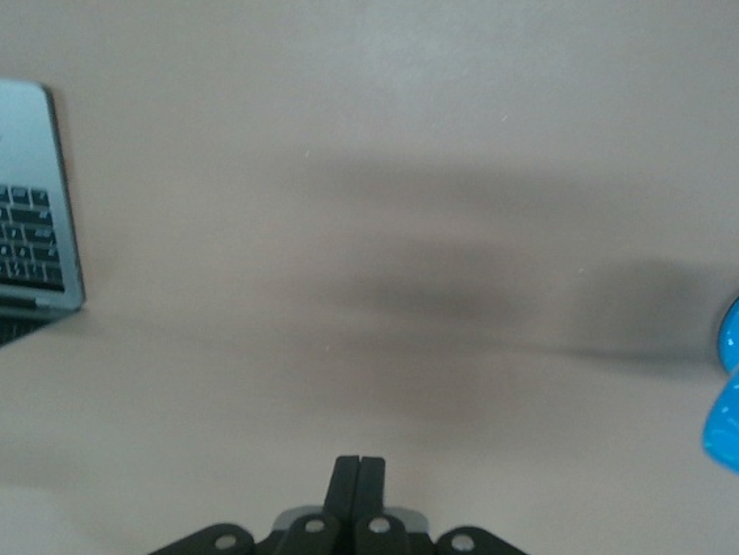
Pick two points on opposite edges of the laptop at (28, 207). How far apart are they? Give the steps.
Physical size ≈ 23.3 cm
Edges: (28, 82), (28, 333)
Size in the image = 333 − 82 = 251 px
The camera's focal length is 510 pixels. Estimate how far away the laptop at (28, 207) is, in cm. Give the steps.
Depth = focal length × physical size / size in the image = 510 × 23.3 / 251 = 47.3 cm
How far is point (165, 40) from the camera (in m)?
0.417
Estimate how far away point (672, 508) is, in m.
0.565
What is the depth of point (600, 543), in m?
0.593
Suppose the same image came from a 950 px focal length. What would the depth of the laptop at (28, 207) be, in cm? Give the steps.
Depth = focal length × physical size / size in the image = 950 × 23.3 / 251 = 88.2 cm
